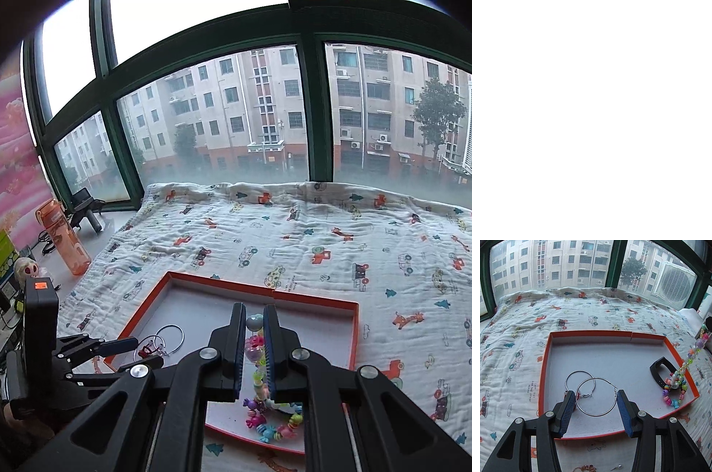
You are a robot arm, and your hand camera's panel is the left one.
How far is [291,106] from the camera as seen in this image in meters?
0.427

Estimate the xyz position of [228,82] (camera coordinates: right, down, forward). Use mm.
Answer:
(-25, -366, 442)

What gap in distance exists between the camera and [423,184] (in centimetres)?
38.9

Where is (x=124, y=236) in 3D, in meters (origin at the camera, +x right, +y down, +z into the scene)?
(-0.304, -0.003, 0.553)

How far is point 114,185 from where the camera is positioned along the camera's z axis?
2.630 feet

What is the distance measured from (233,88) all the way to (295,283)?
0.451 meters

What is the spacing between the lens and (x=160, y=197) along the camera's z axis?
0.641m

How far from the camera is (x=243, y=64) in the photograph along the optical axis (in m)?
0.401

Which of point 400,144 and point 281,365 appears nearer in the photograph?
point 281,365

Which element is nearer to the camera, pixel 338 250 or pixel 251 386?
pixel 251 386

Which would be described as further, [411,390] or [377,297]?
[377,297]

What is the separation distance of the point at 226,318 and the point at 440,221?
1.642 feet

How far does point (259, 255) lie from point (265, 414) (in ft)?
0.871

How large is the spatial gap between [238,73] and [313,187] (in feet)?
1.064

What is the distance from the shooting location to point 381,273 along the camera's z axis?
299 millimetres

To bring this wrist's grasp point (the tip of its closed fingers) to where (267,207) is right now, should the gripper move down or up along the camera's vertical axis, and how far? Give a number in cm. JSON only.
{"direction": "up", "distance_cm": 11.3}

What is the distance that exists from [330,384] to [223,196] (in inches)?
21.75

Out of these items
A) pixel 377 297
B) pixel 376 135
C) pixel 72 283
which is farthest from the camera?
pixel 72 283

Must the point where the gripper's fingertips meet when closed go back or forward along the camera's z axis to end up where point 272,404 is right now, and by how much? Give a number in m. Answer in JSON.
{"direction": "forward", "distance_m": 0.049}

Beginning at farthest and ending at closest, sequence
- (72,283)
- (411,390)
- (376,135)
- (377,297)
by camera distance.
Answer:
(72,283)
(376,135)
(377,297)
(411,390)

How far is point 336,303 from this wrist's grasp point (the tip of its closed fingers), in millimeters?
178

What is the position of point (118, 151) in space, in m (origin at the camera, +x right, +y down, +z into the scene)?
(-0.393, -0.285, 0.635)

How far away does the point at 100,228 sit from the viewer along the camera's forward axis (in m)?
0.689

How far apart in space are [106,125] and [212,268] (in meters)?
0.606

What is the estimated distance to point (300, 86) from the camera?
1.285 ft

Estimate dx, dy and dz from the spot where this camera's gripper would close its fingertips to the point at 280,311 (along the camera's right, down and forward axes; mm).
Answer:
(50, 59, 167)

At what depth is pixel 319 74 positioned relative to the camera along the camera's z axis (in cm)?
33.5
